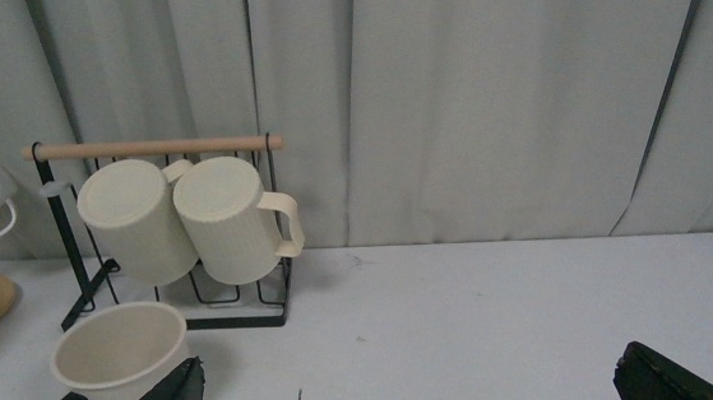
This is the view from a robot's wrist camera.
the cup near (x=225, y=208) horizontal side vs hand ... Left
fingertip approach distance the cup near (x=225, y=208) ... 30 centimeters
